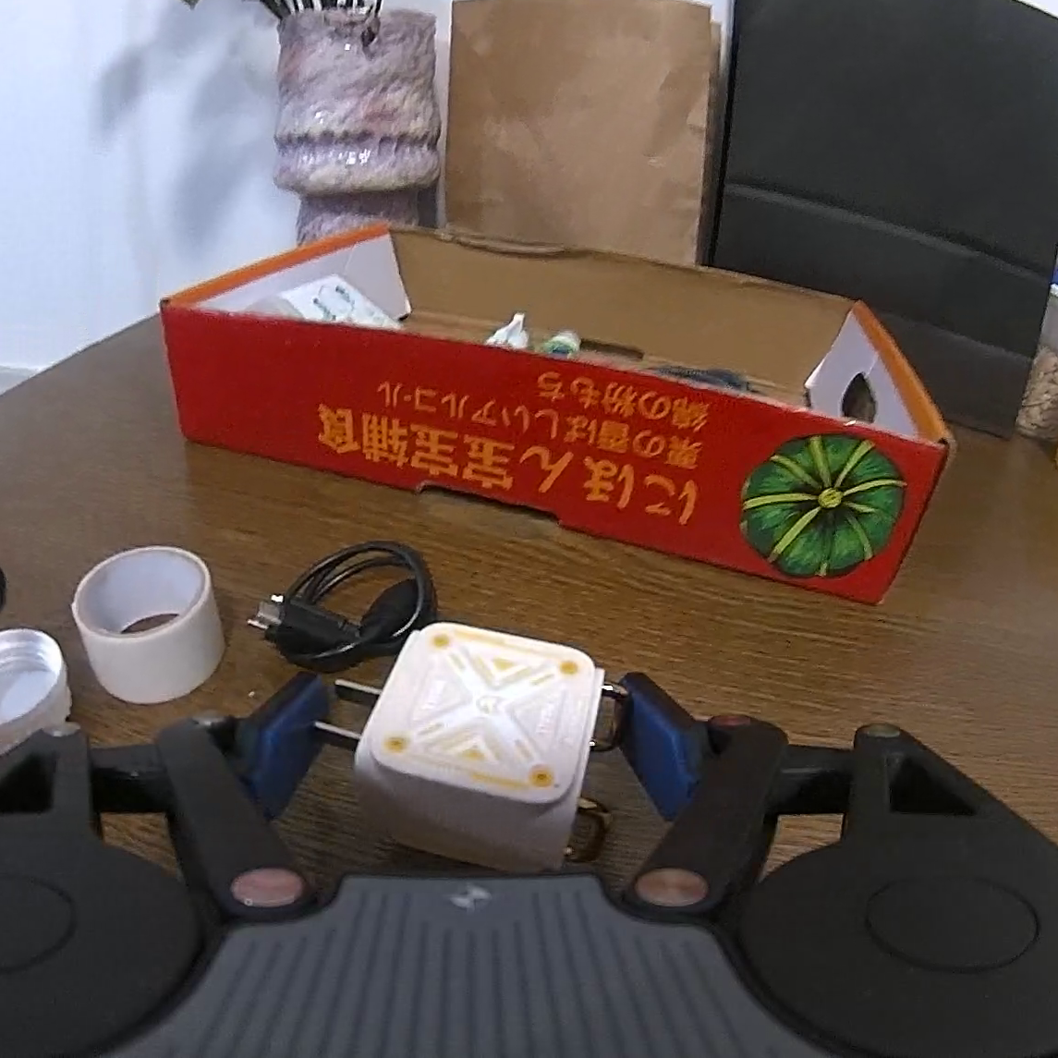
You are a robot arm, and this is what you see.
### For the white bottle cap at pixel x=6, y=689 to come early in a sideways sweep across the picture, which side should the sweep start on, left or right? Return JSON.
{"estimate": "left"}

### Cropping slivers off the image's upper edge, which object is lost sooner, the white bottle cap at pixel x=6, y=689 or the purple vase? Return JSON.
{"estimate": "the purple vase"}

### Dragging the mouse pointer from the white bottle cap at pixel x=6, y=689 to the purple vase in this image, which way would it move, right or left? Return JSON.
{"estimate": "right"}

